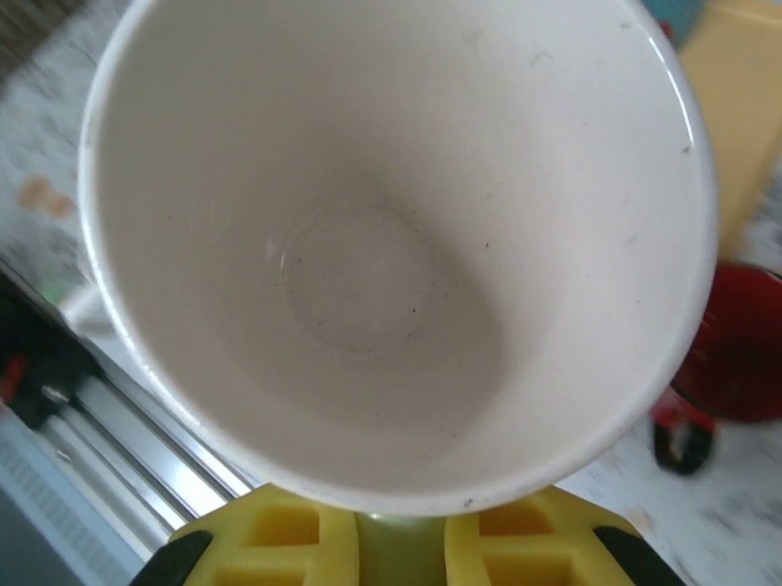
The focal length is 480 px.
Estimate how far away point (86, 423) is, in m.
0.390
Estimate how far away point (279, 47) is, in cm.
8.7
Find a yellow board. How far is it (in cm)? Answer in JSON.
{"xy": [731, 57], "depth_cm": 39.5}
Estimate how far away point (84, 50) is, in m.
0.536
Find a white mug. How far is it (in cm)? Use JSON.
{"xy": [403, 235], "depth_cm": 14.4}
